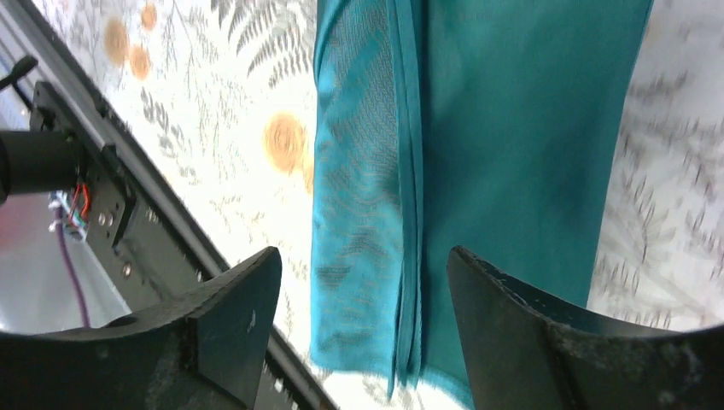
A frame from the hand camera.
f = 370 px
Q: How far off is the teal cloth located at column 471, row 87 from the hand's fingertips?
A: I'd put it at 0.095 metres.
